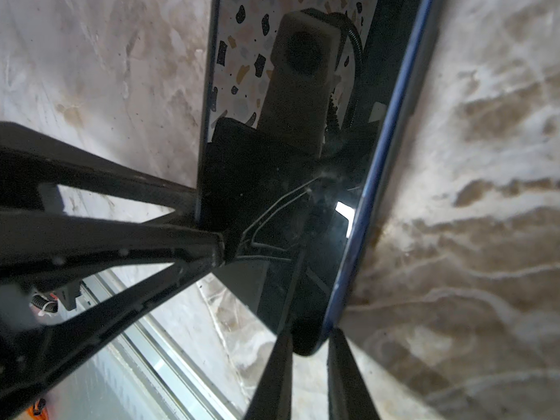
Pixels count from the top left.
In the wrist camera view, aligning the jaws with the phone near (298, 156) takes a move of 0.003 m to the left and 0.055 m up.
The phone lies ahead of the gripper tips, along the gripper axis, by 0.023 m.
